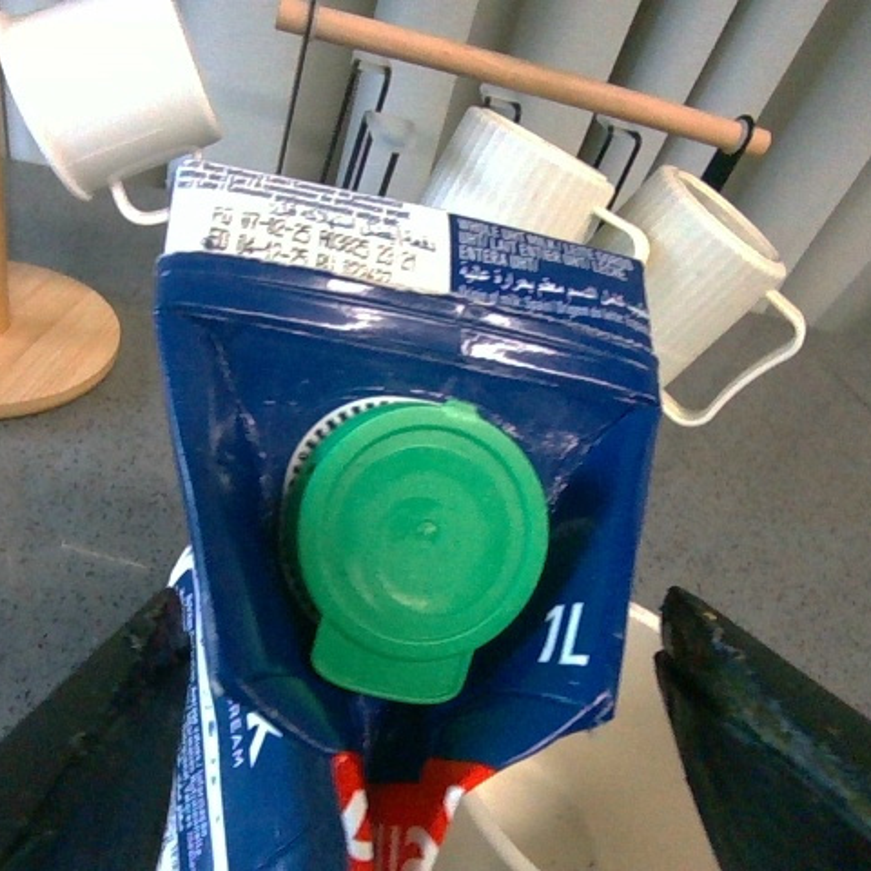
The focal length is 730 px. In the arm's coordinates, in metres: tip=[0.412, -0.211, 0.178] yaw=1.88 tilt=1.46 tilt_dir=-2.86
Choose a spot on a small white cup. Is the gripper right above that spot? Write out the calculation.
Small white cup: pixel (499, 173)
Spot straight below the gripper: (408, 599)
Offset right in the picture ≈ 0.056 m
Offset up in the picture ≈ 0.241 m
Picture right, in the arm's axes = (cos(yaw), sin(yaw)) = (cos(1.88), sin(1.88)) = (-0.304, 0.953)
Picture up, in the arm's axes = (-sin(yaw), cos(yaw)) = (-0.953, -0.304)
Move = offset right · picture right + offset up · picture up = 0.056 · (-0.304, 0.953) + 0.241 · (-0.953, -0.304) = (-0.247, -0.020) m
Goal = tip + move = (0.412, -0.211) + (-0.247, -0.020) = (0.165, -0.231) m
Length of the move = √((-0.247)² + (-0.020)²) = 0.248 m
Lined up (within 0.02 m)? 0.248 ≥ 0.02, so no
